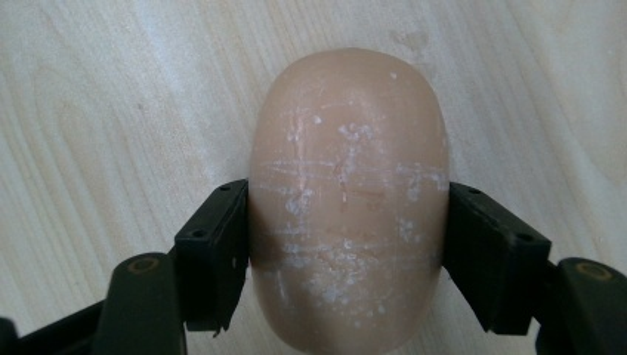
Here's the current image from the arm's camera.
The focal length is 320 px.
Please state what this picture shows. The picture shows a smooth, rounded object with whitish marks on its surface, positioned between two gripper fingers above a wood-grained surface.
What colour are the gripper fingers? The gripper fingers are black.
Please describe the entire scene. A rounded, oblong object resembling a bar of soap is situated between the two fingers of a gripper. Its surface bears pale scratches and specks. The background is a light surface with a visible wood grain.
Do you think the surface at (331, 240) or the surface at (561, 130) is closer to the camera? the surface at (331, 240)
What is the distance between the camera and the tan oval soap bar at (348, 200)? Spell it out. seven centimetres
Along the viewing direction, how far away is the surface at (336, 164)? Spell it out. seven centimetres
